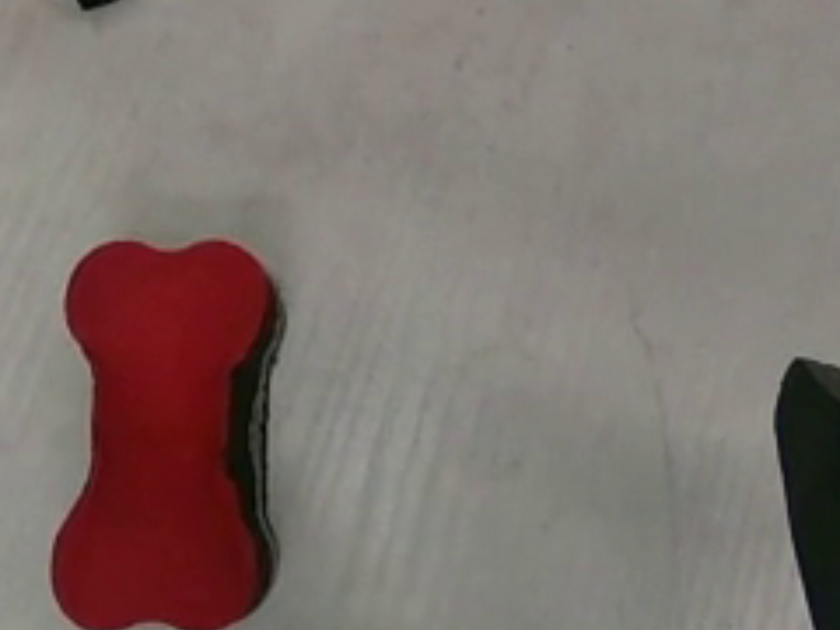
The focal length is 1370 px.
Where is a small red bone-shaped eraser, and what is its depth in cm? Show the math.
Location: (162, 540)
Edges: (161, 619), (171, 252)
Apparent size = √((171 − 161)² + (619 − 252)²) = 367 px
True size ≈ 6.7 cm
Distance from the camera = focal length × true size / apparent size = 1370 × 6.7 / 367 = 25.0 cm
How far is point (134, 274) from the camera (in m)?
0.26
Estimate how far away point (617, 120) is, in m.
0.28
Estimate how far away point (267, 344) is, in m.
0.27
